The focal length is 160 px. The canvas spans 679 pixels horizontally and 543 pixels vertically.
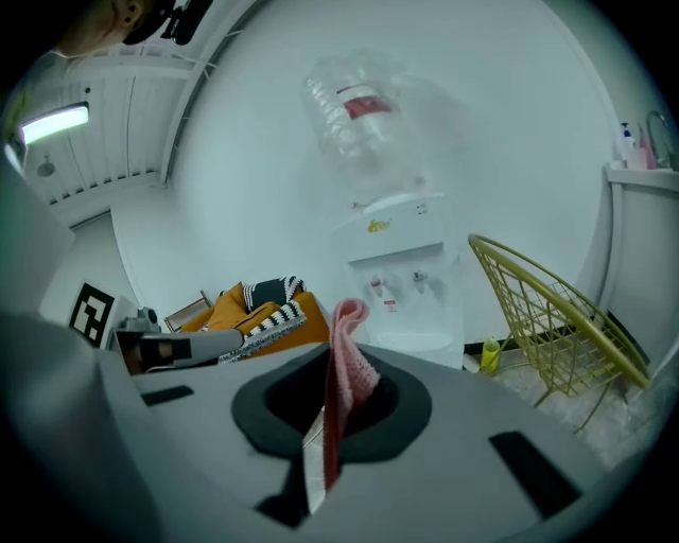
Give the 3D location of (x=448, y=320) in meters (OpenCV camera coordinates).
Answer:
(0.300, 0.151, 0.384)

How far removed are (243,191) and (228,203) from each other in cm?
25.8

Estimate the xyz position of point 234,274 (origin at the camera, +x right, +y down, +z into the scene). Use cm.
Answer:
(-102.2, 7.3, 139.4)

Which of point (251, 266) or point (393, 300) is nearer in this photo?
point (393, 300)

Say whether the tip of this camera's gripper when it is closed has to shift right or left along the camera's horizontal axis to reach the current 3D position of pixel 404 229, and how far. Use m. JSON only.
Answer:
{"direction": "right", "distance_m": 0.147}

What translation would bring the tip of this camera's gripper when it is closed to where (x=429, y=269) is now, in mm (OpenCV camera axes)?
(226, -45, 259)

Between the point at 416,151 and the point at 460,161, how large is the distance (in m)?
0.19

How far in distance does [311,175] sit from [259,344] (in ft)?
2.62

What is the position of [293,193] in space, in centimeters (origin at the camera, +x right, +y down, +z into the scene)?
(-24.0, -37.6, 76.4)

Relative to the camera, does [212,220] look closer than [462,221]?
No

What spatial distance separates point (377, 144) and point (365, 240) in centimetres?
23.5

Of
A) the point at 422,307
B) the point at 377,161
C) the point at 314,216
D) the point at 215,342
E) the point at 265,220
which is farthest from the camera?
the point at 265,220

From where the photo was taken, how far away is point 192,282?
2.00 meters

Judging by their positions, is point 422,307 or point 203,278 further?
point 203,278

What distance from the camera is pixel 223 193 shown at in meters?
1.08

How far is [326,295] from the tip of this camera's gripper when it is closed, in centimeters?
83.2

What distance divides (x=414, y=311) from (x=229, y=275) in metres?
1.71

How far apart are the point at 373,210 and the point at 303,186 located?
515 mm

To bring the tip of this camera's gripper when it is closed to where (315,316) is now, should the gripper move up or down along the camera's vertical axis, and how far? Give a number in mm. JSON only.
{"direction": "down", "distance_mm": 253}

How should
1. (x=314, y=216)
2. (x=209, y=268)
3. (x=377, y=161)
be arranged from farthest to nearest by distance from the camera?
1. (x=209, y=268)
2. (x=314, y=216)
3. (x=377, y=161)

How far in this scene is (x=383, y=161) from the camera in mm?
341

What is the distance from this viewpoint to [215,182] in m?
1.09

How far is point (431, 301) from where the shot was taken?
1.308 feet

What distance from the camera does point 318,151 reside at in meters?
0.62

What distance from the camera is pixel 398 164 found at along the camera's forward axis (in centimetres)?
34.8

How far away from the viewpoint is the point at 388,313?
484 millimetres

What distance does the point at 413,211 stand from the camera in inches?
12.11
